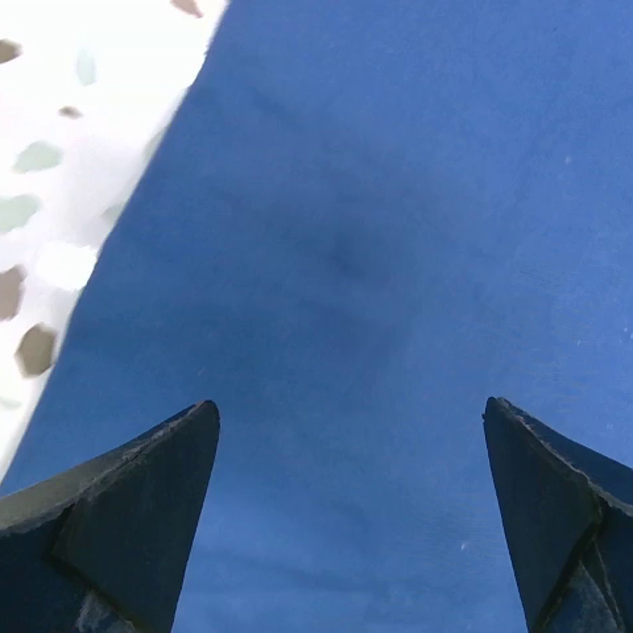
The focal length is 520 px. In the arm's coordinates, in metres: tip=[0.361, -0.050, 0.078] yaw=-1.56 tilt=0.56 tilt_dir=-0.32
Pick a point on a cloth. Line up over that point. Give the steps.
Cloth: at (408, 211)
Going straight down, the gripper lands at: (326, 333)
Gap right in the image ≈ 0.033 m
Gap up in the image ≈ 0.048 m
Image right, in the arm's axes = (cos(yaw), sin(yaw)) = (cos(-1.56), sin(-1.56)) = (0.011, -1.000)
Image up, in the arm's axes = (-sin(yaw), cos(yaw)) = (1.000, 0.011)
Move = gap right · image right + gap up · image up = 0.033 · (0.011, -1.000) + 0.048 · (1.000, 0.011) = (0.048, -0.032) m
Goal = tip + move = (0.361, -0.050) + (0.048, -0.032) = (0.409, -0.082) m
Distance to move = √(0.048² + (-0.032)²) = 0.058 m
Lined up before the move (within 0.02 m)? 0.058 ≥ 0.02, so no
